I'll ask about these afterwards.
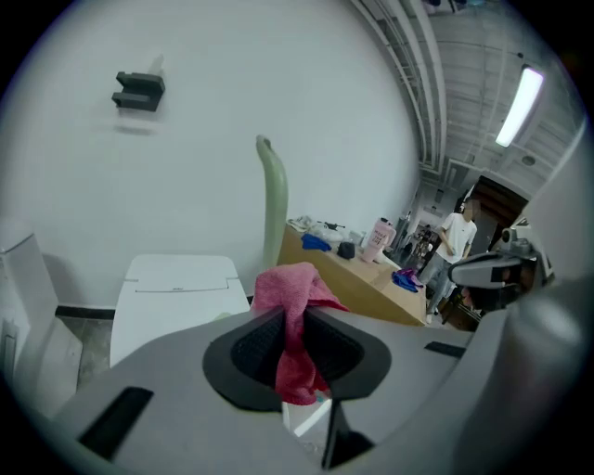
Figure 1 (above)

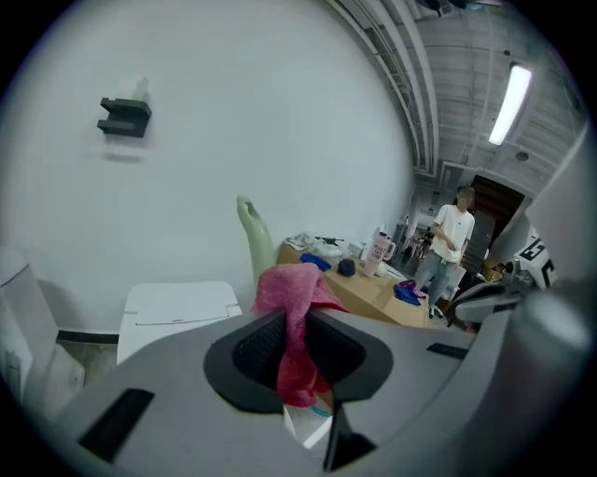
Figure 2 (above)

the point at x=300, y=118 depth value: 57 cm
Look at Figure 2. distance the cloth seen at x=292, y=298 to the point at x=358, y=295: 48 cm
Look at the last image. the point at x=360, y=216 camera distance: 130 cm
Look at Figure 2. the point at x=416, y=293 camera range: 56 cm
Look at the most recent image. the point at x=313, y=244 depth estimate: 82 cm
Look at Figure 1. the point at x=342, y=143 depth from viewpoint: 79 cm
